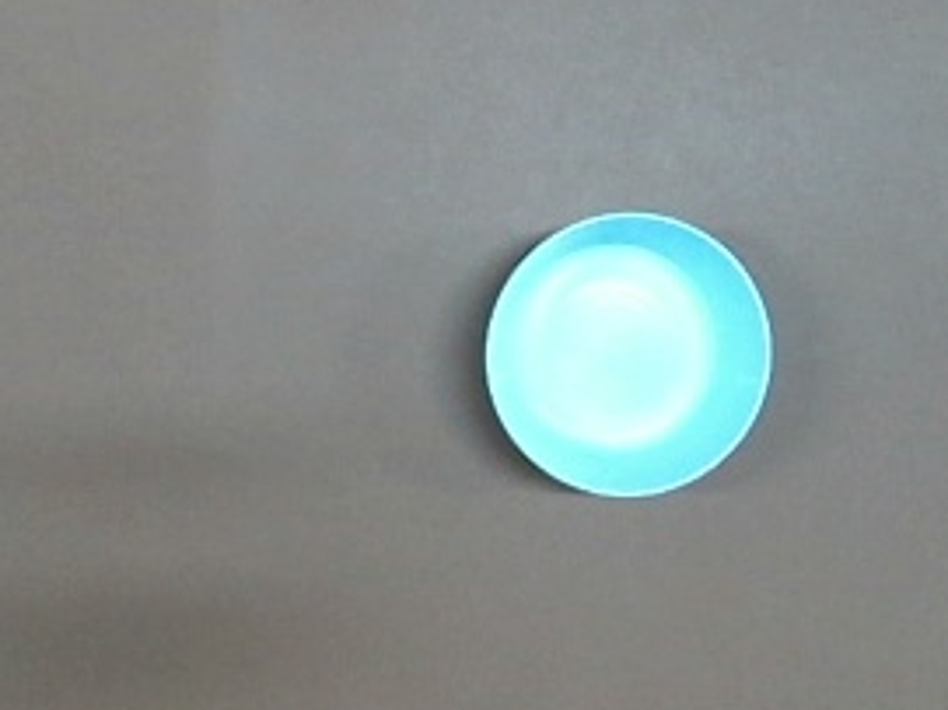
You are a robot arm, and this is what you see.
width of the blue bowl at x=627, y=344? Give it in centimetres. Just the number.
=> 12.3
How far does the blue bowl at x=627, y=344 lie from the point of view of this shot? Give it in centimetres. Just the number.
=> 61.1
